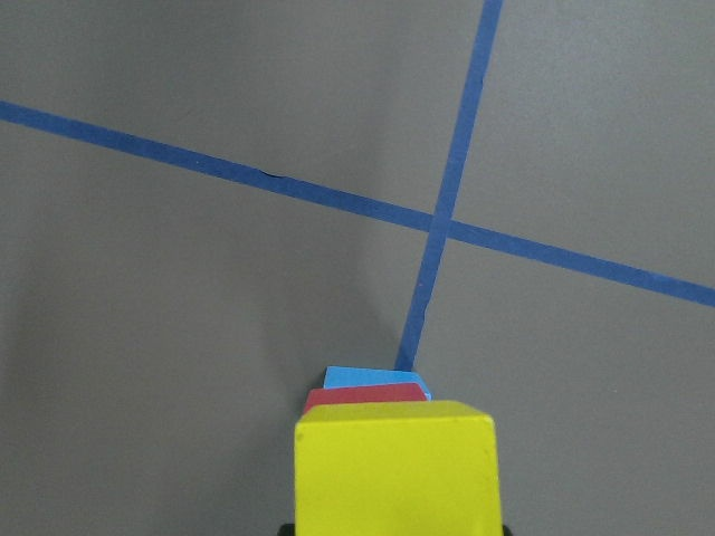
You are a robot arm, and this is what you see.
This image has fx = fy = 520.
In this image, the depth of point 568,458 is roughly 28.9 cm.
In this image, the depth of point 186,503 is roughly 28.4 cm.
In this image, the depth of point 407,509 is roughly 13.1 cm.
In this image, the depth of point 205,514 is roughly 28.4 cm.
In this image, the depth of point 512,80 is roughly 28.5 cm.
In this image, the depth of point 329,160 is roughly 28.3 cm.
